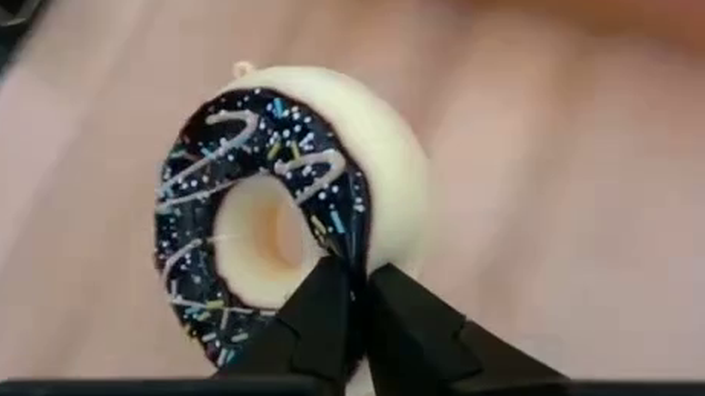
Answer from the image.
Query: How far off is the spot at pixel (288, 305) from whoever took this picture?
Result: ~0.080 m
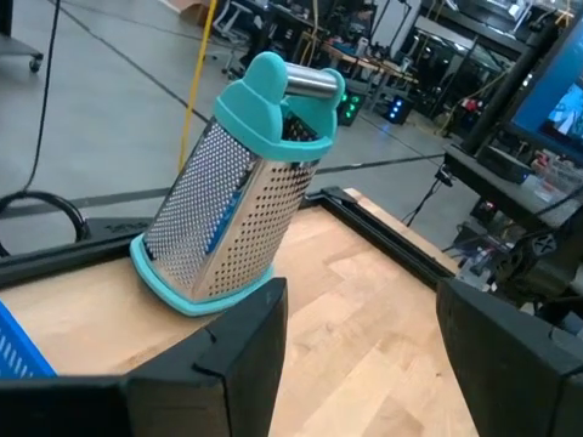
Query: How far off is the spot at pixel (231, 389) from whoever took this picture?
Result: ~0.063 m
